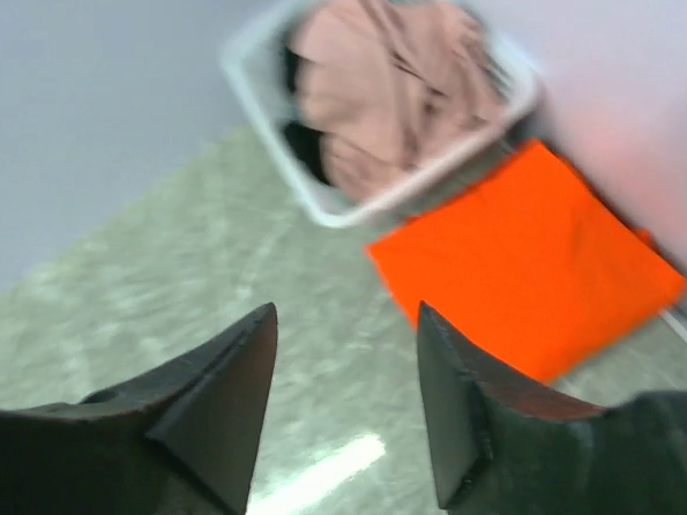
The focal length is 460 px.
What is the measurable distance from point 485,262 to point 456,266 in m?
0.028

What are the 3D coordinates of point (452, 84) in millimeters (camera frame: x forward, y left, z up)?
(487, -118, 187)

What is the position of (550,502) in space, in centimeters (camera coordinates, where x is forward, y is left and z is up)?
(5.0, -2.4, -2.8)

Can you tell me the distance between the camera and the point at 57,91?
0.575 metres

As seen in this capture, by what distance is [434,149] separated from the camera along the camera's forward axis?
493 mm

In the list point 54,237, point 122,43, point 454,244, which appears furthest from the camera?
point 54,237

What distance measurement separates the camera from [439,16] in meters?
0.484

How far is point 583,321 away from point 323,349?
274 millimetres

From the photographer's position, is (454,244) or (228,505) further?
(454,244)

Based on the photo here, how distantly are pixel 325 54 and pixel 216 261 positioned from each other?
307mm

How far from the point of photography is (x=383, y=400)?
0.477 m

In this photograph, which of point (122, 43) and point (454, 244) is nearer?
point (454, 244)

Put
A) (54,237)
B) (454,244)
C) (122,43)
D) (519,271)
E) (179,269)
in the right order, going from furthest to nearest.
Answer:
1. (54,237)
2. (179,269)
3. (122,43)
4. (454,244)
5. (519,271)

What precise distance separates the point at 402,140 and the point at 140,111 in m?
0.388

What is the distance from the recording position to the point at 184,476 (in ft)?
0.247

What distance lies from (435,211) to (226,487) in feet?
1.373

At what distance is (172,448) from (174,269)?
61.9 cm

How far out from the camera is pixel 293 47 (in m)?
0.514

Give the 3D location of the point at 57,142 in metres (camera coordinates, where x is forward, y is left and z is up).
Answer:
(0.624, 0.387, 0.155)

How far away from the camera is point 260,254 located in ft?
1.994

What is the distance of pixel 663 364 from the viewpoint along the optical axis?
1.306ft

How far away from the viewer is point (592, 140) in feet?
1.374

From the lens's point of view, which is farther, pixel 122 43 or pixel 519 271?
pixel 122 43
